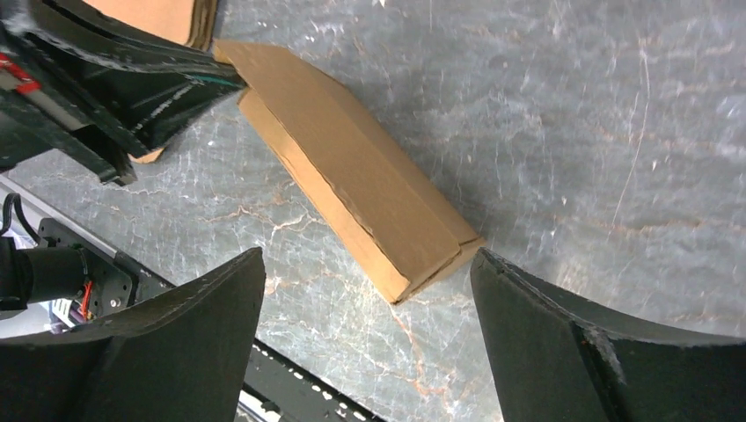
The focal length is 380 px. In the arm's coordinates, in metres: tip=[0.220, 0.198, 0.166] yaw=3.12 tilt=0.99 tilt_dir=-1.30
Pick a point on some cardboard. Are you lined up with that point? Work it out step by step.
Cardboard: at (410, 241)
Spot straight below the gripper: (407, 248)
Gap right in the picture ~ -0.001 m
Gap up in the picture ~ 0.003 m
Picture right, in the arm's axes = (cos(yaw), sin(yaw)) = (cos(3.12), sin(3.12)) = (-1.000, 0.022)
Picture up, in the arm's axes = (-sin(yaw), cos(yaw)) = (-0.022, -1.000)
Move = gap right * picture right + gap up * picture up = -0.001 * (-1.000, 0.022) + 0.003 * (-0.022, -1.000) = (0.001, -0.003) m
Target = tip + move = (0.220, 0.198) + (0.001, -0.003) = (0.221, 0.195) m
Length of the move = sqrt(0.001**2 + (-0.003)**2) = 0.003 m
Lined up (within 0.02 m)? 0.003 < 0.02, so yes
